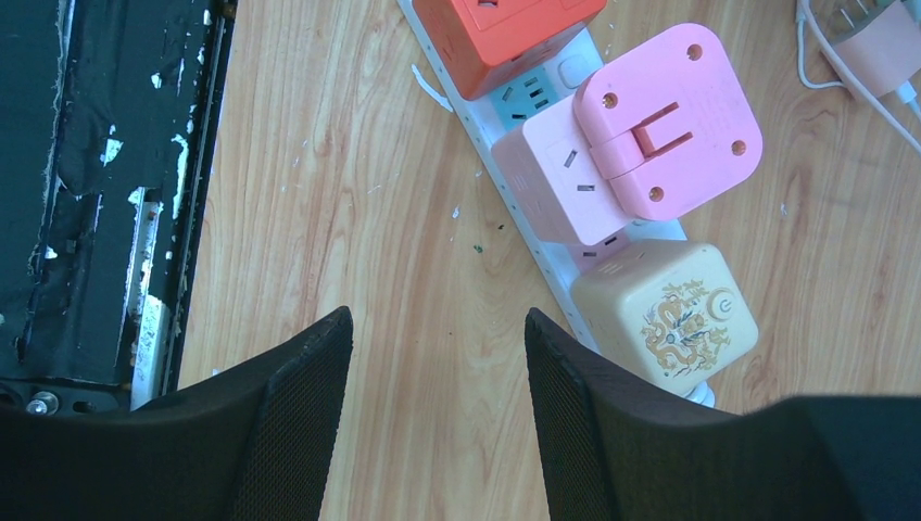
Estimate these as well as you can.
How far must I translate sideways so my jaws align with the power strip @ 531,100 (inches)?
right 1.8 inches
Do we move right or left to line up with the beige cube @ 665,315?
right
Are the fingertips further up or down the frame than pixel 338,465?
up
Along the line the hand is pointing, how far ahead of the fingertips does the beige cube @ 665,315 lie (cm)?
3.1 centimeters
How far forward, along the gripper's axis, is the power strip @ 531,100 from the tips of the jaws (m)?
0.141 meters
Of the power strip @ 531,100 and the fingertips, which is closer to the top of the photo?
the power strip @ 531,100
